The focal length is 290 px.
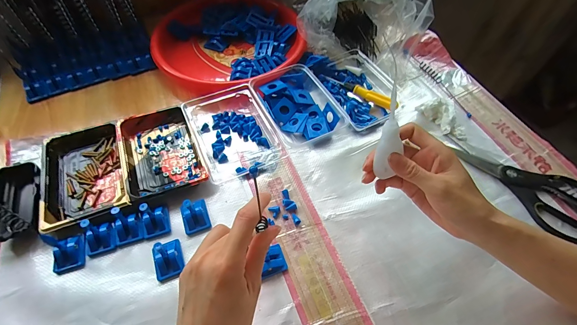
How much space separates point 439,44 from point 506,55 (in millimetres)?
1067

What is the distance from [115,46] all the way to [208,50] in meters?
0.18

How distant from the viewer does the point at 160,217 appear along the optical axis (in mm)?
390

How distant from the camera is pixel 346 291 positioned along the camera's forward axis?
35.1 centimetres

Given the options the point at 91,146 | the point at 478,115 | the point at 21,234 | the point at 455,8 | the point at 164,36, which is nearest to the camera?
the point at 21,234

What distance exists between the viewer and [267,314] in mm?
336

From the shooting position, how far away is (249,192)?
0.43 meters

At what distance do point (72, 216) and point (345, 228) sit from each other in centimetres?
37.8

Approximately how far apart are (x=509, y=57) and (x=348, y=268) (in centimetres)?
151.8

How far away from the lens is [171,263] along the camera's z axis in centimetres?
35.7

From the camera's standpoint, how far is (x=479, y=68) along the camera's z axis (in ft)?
4.87

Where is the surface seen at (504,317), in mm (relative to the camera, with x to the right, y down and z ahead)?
(248, 177, 337)

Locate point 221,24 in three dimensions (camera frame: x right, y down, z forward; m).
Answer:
(-0.144, -0.297, 0.633)

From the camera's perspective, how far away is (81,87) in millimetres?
557

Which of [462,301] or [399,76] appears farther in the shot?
[399,76]

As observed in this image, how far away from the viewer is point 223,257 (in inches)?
9.20

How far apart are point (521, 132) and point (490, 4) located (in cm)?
104.5

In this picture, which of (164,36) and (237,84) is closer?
(237,84)

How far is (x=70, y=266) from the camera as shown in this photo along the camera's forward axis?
14.35 inches

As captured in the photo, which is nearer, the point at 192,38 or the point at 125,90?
the point at 125,90

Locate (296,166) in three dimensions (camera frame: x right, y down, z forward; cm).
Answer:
(1.2, 0.6, 45.3)

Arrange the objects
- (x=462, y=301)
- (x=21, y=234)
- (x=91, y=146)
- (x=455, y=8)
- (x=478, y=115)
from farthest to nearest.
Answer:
(x=455, y=8), (x=478, y=115), (x=91, y=146), (x=21, y=234), (x=462, y=301)

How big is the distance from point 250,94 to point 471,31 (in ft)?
4.39
